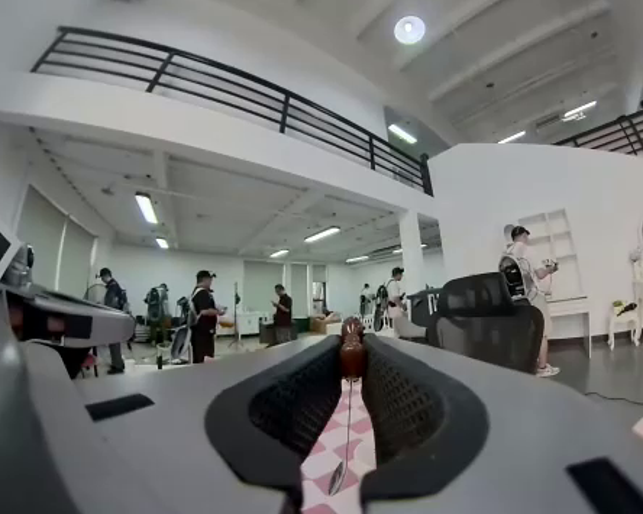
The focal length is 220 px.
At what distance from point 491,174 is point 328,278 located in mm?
6053

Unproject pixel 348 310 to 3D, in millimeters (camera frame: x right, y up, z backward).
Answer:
(946, -1963, -7912)

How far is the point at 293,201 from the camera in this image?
11.552 ft

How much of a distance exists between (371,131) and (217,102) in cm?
272.6

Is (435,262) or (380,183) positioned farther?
(435,262)

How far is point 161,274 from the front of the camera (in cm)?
602.0

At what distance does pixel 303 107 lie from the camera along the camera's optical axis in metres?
2.742

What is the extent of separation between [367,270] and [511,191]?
593.4 cm

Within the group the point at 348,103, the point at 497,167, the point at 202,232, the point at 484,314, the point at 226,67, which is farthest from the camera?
the point at 202,232

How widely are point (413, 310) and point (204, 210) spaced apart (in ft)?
12.466

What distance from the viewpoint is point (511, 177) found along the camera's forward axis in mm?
2491

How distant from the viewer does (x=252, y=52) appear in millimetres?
2356

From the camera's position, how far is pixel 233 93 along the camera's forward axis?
83.03 inches

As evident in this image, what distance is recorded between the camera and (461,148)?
3.253 metres

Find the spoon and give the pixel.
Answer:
(339, 469)

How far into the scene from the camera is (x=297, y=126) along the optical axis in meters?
2.631

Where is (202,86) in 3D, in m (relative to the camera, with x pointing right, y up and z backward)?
(-1.448, 1.881, -1.948)

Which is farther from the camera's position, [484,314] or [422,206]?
[422,206]
